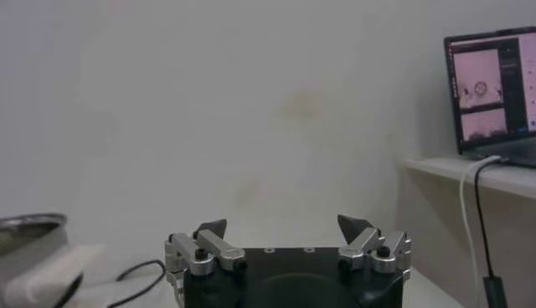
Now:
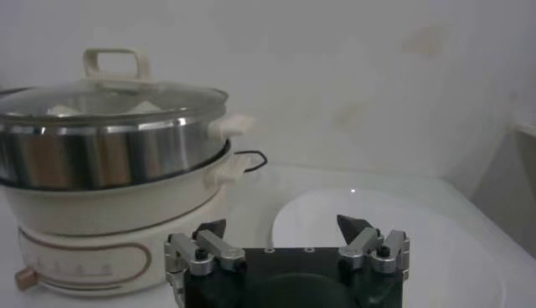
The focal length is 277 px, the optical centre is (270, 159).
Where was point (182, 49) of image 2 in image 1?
[40, 164]
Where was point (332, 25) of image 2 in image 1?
[208, 108]
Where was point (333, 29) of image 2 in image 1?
[210, 112]
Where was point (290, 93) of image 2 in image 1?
[181, 184]
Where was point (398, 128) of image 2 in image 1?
[303, 192]
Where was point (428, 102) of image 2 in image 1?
[323, 161]
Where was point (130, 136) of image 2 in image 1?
out of view
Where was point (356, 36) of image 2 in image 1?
[234, 114]
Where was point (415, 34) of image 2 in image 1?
[290, 102]
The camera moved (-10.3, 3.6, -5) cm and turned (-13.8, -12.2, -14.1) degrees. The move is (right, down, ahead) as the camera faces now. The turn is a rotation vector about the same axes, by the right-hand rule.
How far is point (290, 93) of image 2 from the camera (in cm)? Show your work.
Same point in image 1: (181, 184)
Lens distortion: small
Without the rotation = (181, 184) rotated by (13.8, 12.2, 14.1) degrees = (246, 103)
Parallax in x = 246 - 290 = -44 px
Pixels from centre = 246 - 270 = -24 px
Depth = (focal length · move right - pixels from centre · move ahead) / parallax = (277 · (-10.3) - (-24) · (-5)) / (-44) = (-2853.1 - 120) / (-44) = -2973.1 / (-44) = 67.6 cm
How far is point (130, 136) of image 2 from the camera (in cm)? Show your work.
Same point in image 1: out of view, so can't triangulate
Estimated depth ≈ 26.1 cm
